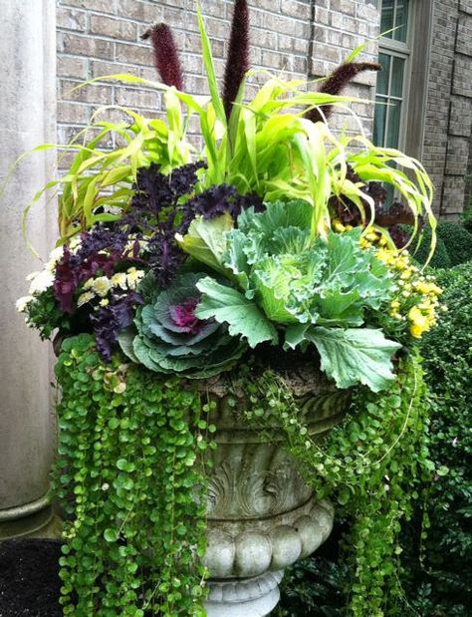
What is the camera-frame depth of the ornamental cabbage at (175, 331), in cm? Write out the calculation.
Opposite edges: (118, 343), (199, 292)
Actual span across the line of sight ≈ 21.5 cm
Span in pixels = √((199 − 118)² + (343 − 292)²) = 96 px
Focal length ≈ 720 px
Depth = focal length × actual span ÷ span in pixels = 720 × 21.5 ÷ 96 = 161.2 cm
